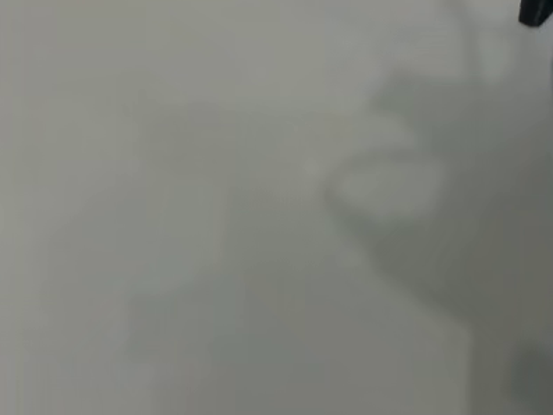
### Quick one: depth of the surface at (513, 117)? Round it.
34 centimeters.

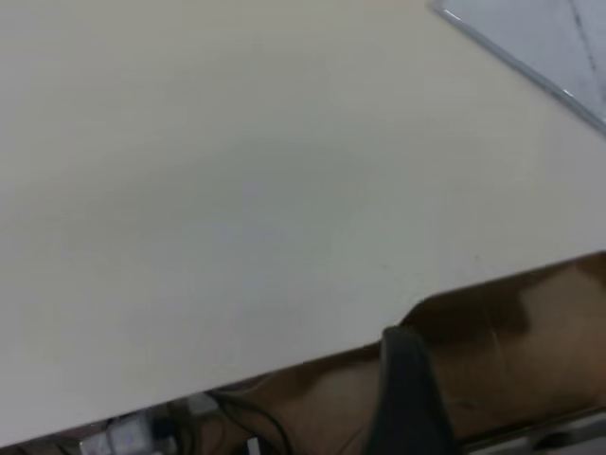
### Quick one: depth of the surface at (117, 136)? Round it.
48 centimeters.

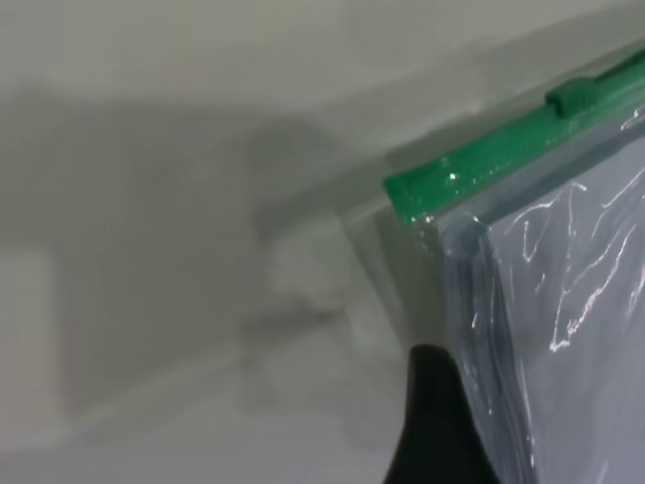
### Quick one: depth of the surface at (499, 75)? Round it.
17 centimeters.

